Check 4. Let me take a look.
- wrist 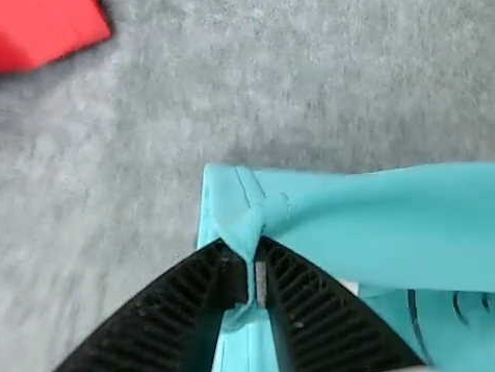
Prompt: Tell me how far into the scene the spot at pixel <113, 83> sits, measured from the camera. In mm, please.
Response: 243 mm

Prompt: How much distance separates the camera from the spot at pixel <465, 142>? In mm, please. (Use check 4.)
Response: 243 mm

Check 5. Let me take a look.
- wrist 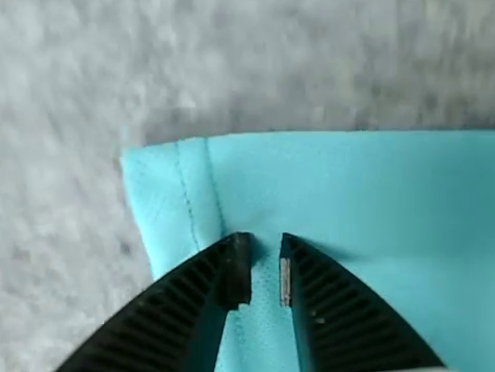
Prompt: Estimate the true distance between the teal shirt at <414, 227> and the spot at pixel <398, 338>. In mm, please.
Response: 39 mm

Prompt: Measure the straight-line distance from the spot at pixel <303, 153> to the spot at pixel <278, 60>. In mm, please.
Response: 23 mm

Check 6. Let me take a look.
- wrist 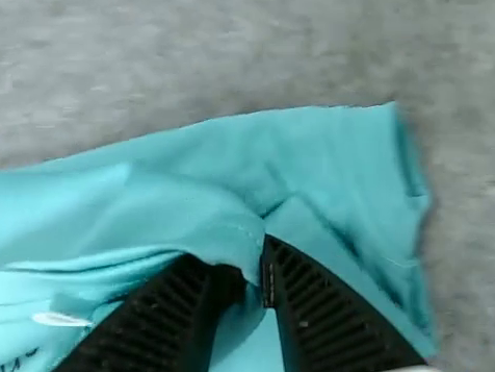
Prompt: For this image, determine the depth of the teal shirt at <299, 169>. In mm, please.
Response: 193 mm

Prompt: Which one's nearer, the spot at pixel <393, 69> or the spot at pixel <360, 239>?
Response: the spot at pixel <360, 239>

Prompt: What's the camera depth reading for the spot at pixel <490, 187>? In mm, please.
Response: 226 mm

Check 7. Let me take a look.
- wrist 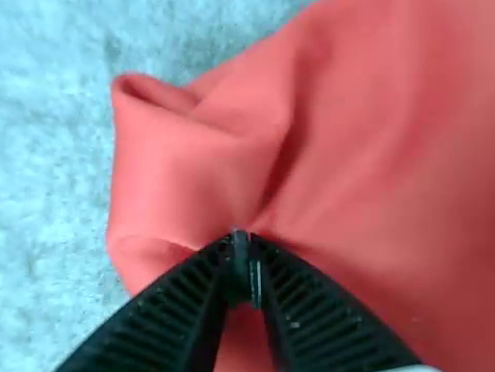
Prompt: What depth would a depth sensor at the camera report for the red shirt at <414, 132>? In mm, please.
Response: 125 mm

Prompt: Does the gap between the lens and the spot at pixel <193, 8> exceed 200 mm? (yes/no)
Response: no

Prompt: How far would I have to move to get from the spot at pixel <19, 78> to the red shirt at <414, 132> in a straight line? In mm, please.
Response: 110 mm

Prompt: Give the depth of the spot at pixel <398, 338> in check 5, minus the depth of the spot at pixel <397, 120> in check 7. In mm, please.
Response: -36 mm

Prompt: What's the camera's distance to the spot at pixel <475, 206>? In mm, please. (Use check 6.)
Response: 226 mm

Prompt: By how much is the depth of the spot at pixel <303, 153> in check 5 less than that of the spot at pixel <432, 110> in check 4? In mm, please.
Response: 131 mm

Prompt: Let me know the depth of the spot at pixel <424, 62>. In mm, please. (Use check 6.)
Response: 225 mm

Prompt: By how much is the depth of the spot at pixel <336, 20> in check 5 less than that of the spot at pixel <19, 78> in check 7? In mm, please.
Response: 33 mm

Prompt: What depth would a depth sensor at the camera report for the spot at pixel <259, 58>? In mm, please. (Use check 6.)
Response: 225 mm

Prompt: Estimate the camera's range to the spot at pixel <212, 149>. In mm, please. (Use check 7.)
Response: 121 mm

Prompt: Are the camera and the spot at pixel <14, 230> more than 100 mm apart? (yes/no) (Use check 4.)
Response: yes

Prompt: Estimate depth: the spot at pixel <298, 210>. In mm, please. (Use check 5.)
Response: 117 mm

